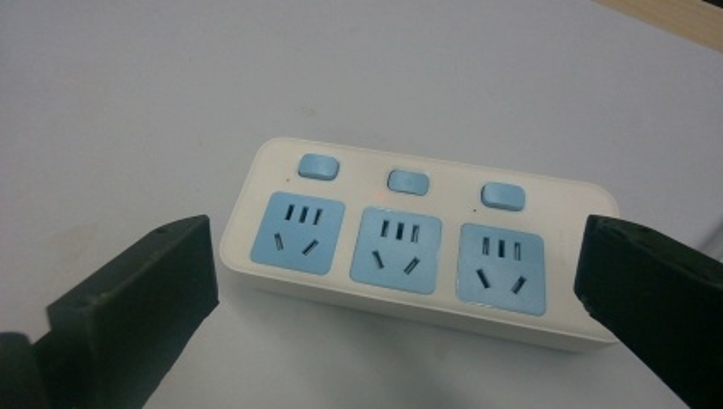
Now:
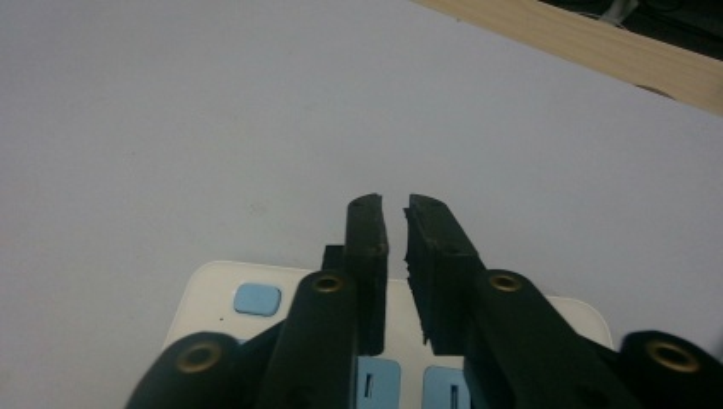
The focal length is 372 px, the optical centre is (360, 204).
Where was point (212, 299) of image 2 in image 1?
[279, 165]
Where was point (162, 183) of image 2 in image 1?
[219, 84]
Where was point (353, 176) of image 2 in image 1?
[394, 89]
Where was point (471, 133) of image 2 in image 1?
[503, 61]
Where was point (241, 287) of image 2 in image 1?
[304, 156]
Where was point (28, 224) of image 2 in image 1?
[98, 111]
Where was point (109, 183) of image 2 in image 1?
[170, 82]
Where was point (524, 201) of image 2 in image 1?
[548, 120]
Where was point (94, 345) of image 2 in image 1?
[166, 208]
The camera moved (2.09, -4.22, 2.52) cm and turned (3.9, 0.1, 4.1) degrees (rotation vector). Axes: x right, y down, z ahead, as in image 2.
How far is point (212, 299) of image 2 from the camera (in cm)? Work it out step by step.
Same point in image 1: (279, 165)
Lens distortion: small
Without the rotation = (279, 165) rotated by (-3.9, -0.1, -4.1) degrees = (277, 196)
Disparity in y = 196 − 299 = -103 px
Pixels from centre = 196 − 204 = -8 px
Depth = (focal length × move down − pixels from centre × move ahead) ÷ disparity = (372 × (-4.22) − (-8) × 2.52) ÷ (-103) = (-1569.84 − (-20.16)) ÷ (-103) = -1549.68 ÷ (-103) = 15.0 cm
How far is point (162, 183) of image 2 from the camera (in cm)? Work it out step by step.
Same point in image 1: (219, 84)
Lens distortion: small
Without the rotation = (219, 84) rotated by (-3.9, -0.1, -4.1) degrees = (214, 121)
Disparity in y = 121 − 183 = -62 px
Pixels from centre = 121 − 204 = -83 px
Depth = (focal length × move down − pixels from centre × move ahead) ÷ disparity = (372 × (-4.22) − (-83) × 2.52) ÷ (-62) = (-1569.84 − (-209.16)) ÷ (-62) = -1360.68 ÷ (-62) = 21.9 cm
